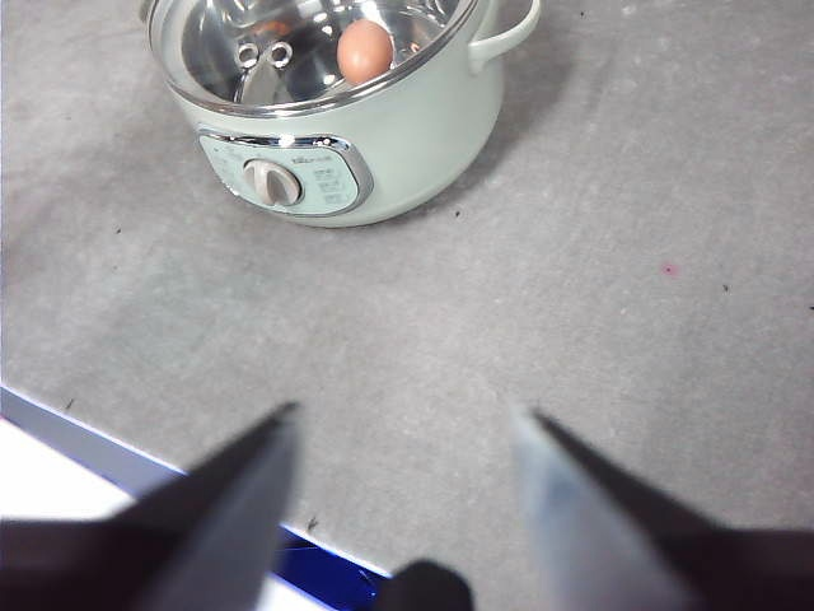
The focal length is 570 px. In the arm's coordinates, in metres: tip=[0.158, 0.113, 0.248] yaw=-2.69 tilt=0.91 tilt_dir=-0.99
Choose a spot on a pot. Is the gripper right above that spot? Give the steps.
Pot: at (323, 152)
Where the gripper would land: (481, 549)
Offset right in the image ≈ -0.079 m
Offset up in the image ≈ 0.215 m
Image right, in the arm's axes = (cos(yaw), sin(yaw)) = (cos(-2.69), sin(-2.69)) = (-0.900, -0.436)
Image up, in the arm's axes = (-sin(yaw), cos(yaw)) = (0.436, -0.900)
Move = offset right · image right + offset up · image up = -0.079 · (-0.900, -0.436) + 0.215 · (0.436, -0.900) = (0.165, -0.159) m
Goal = tip + move = (0.158, 0.113) + (0.165, -0.159) = (0.323, -0.046) m
Length of the move = √(0.165² + (-0.159)²) = 0.229 m
Lined up (within 0.02 m)? 0.229 ≥ 0.02, so no
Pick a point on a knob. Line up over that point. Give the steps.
Knob: at (275, 185)
Where the gripper would land: (481, 549)
Offset right in the image ≈ -0.119 m
Offset up in the image ≈ 0.213 m
Image right, in the arm's axes = (cos(yaw), sin(yaw)) = (cos(-2.69), sin(-2.69)) = (-0.900, -0.436)
Image up, in the arm's axes = (-sin(yaw), cos(yaw)) = (0.436, -0.900)
Move = offset right · image right + offset up · image up = -0.119 · (-0.900, -0.436) + 0.213 · (0.436, -0.900) = (0.200, -0.140) m
Goal = tip + move = (0.158, 0.113) + (0.200, -0.140) = (0.358, -0.027) m
Length of the move = √(0.200² + (-0.140)²) = 0.244 m
Lined up before moving (within 0.02 m)? 0.244 ≥ 0.02, so no
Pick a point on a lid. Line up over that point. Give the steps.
Lid: at (247, 57)
Where the gripper would land: (481, 549)
Offset right in the image ≈ -0.158 m
Offset up in the image ≈ 0.346 m
Image right, in the arm's axes = (cos(yaw), sin(yaw)) = (cos(-2.69), sin(-2.69)) = (-0.900, -0.436)
Image up, in the arm's axes = (-sin(yaw), cos(yaw)) = (0.436, -0.900)
Move = offset right · image right + offset up · image up = -0.158 · (-0.900, -0.436) + 0.346 · (0.436, -0.900) = (0.293, -0.243) m
Goal = tip + move = (0.158, 0.113) + (0.293, -0.243) = (0.451, -0.130) m
Length of the move = √(0.293² + (-0.243)²) = 0.381 m
Lined up before moving (within 0.02 m)? 0.381 ≥ 0.02, so no
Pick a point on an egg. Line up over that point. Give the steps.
Egg: at (365, 45)
Where the gripper would land: (481, 549)
Offset right in the image ≈ -0.062 m
Offset up in the image ≈ 0.333 m
Image right, in the arm's axes = (cos(yaw), sin(yaw)) = (cos(-2.69), sin(-2.69)) = (-0.900, -0.436)
Image up, in the arm's axes = (-sin(yaw), cos(yaw)) = (0.436, -0.900)
Move = offset right · image right + offset up · image up = -0.062 · (-0.900, -0.436) + 0.333 · (0.436, -0.900) = (0.201, -0.273) m
Goal = tip + move = (0.158, 0.113) + (0.201, -0.273) = (0.359, -0.160) m
Length of the move = √(0.201² + (-0.273)²) = 0.339 m
Lined up before moving (within 0.02 m)? 0.339 ≥ 0.02, so no
